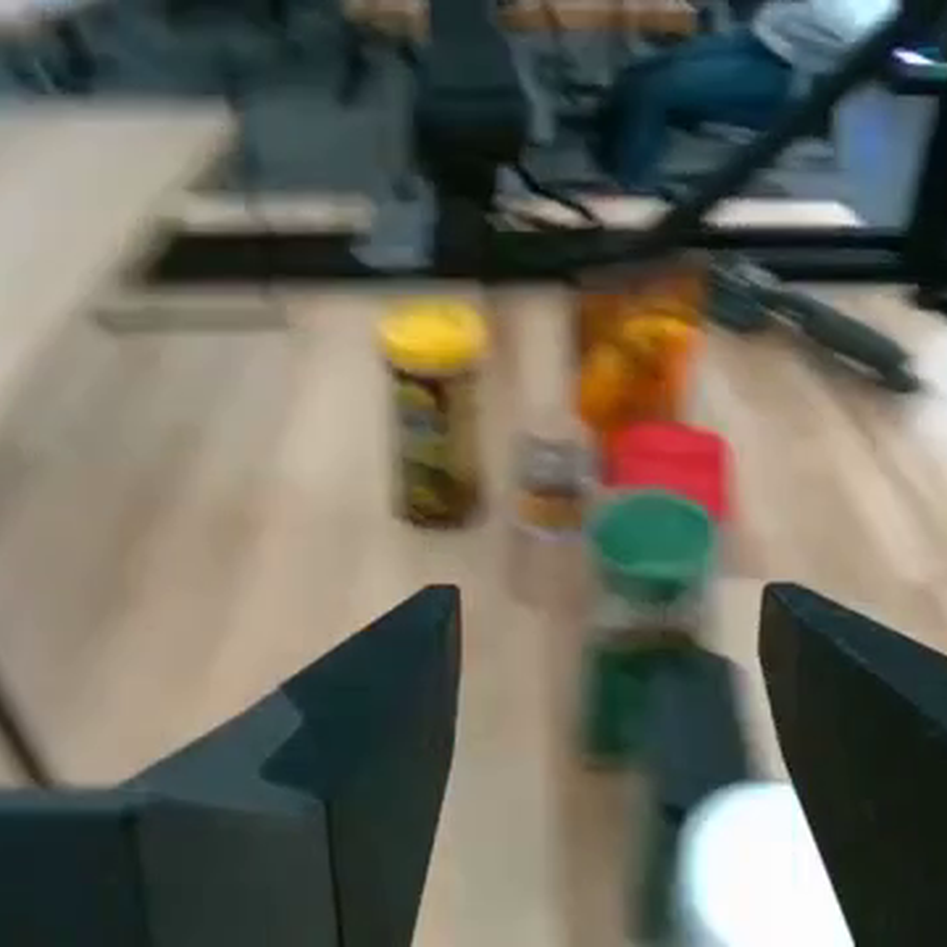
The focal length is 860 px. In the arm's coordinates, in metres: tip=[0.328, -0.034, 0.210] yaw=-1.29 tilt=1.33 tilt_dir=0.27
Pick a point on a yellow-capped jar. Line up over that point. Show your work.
Yellow-capped jar: pixel (437, 327)
Spot straight below the gripper: below the image
Error right in the image ≈ -0.058 m
Error up in the image ≈ 0.280 m
Image right, in the arm's axes = (cos(yaw), sin(yaw)) = (cos(-1.29), sin(-1.29)) = (0.277, -0.961)
Image up, in the arm's axes = (-sin(yaw), cos(yaw)) = (0.961, 0.277)
Move = error right · image right + error up · image up = -0.058 · (0.277, -0.961) + 0.280 · (0.961, 0.277) = (0.253, 0.133) m
New position = tip + move = (0.328, -0.034) + (0.253, 0.133) = (0.581, 0.099) m
Distance to move = √(0.253² + 0.133²) = 0.286 m
Lined up already (within 0.02 m)? 0.286 ≥ 0.02, so no
